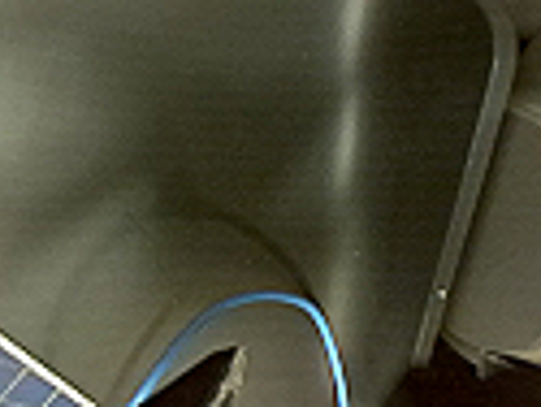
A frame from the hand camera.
A string stretched from the point at (84, 322) to the point at (19, 75) would measure 8.6 cm.
From where the picture was taken, the point at (421, 339) is about 16.5 cm away.
The distance of the point at (153, 214) from the point at (305, 378) is about 11.3 cm.
The point at (313, 257) is more remote from the camera than the point at (19, 75) by 5.4 cm.
